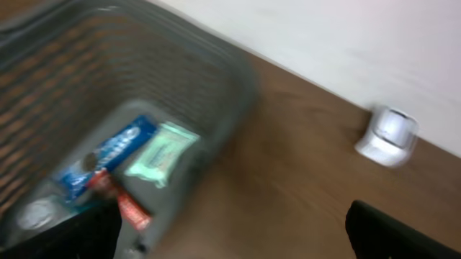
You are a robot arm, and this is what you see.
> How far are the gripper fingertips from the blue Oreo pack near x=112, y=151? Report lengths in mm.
429
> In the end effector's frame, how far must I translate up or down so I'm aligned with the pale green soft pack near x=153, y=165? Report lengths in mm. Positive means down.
190
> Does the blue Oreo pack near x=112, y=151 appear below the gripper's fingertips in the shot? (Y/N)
N
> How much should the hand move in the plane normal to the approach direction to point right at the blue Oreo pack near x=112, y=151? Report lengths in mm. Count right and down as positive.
[-234, 166]
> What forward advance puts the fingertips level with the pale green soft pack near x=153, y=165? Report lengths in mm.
304
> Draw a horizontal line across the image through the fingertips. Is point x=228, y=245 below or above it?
below
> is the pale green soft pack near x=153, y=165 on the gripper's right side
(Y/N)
N
